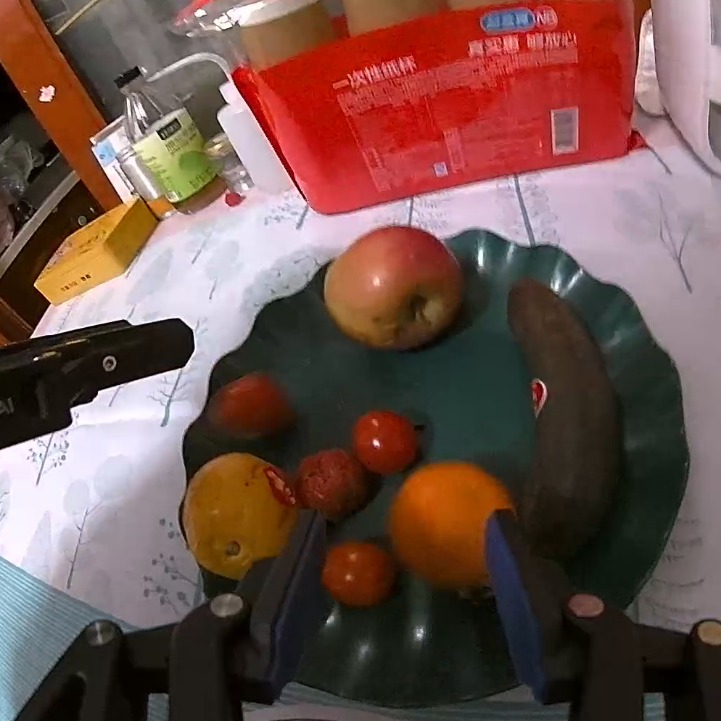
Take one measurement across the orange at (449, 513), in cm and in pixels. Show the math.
Real size ≈ 4.6 cm
Edges: (426, 578), (468, 462)
Apparent size = √((468 - 426)² + (578 - 462)²) = 123 px
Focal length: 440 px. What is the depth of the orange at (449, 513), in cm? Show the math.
Distance from the camera = focal length · real size / apparent size = 440 · 4.6 / 123 = 16.5 cm
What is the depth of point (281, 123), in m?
0.258
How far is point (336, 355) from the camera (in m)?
0.250
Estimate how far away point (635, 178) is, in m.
0.280
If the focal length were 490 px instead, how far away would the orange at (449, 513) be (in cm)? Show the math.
Distance from the camera = focal length · real size / apparent size = 490 · 4.6 / 123 = 18.3 cm
